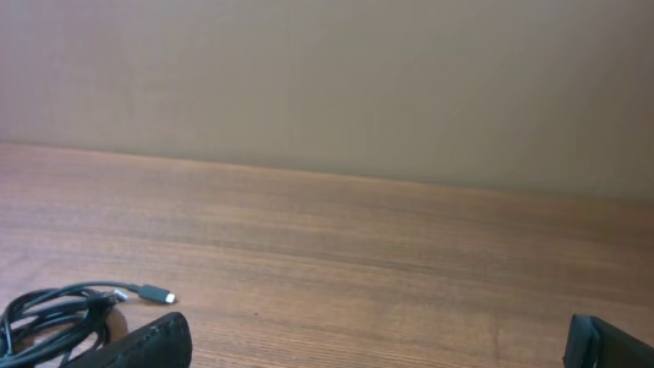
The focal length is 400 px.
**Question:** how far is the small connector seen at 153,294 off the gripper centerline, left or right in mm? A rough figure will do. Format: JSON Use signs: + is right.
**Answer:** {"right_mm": -213}

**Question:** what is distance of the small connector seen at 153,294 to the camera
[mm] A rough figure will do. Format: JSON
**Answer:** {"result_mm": 359}

